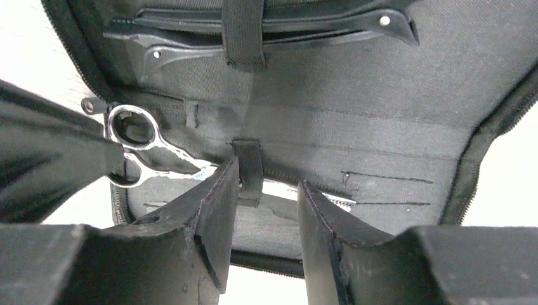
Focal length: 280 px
Along the gripper's pointing direction, the strap at (240, 37) lies ahead of the fingertips by 23 mm.
The z-distance from the camera to the scissors at (277, 189) is 166 mm.
The left/right gap between the gripper fingers and the strap at (240, 37) measures 9 mm left.
